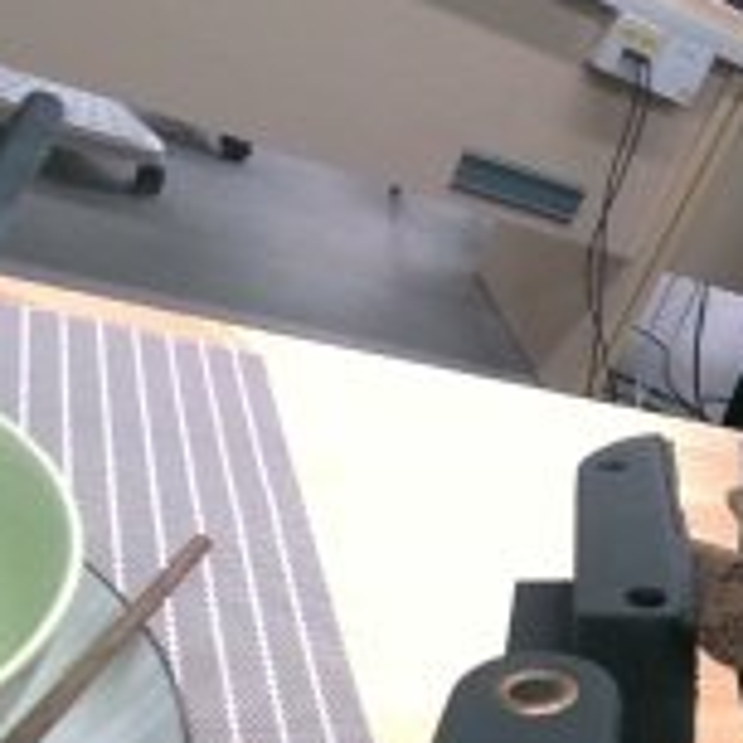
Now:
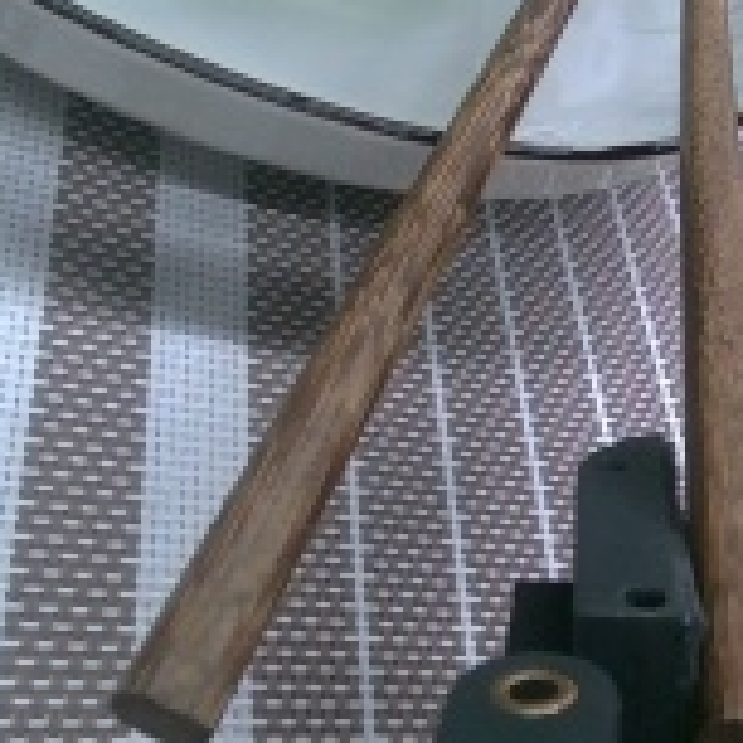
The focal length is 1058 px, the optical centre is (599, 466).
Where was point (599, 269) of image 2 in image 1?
out of view
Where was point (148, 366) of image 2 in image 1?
out of view
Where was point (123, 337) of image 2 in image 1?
out of view
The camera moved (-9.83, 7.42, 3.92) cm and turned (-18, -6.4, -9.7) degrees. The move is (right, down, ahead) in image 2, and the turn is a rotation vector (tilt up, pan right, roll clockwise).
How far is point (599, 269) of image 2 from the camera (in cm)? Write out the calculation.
In image 1: out of view, so can't triangulate
Estimated depth ≈ 17.2 cm
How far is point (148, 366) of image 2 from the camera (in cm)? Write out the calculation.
In image 1: out of view, so can't triangulate
Estimated depth ≈ 12.1 cm
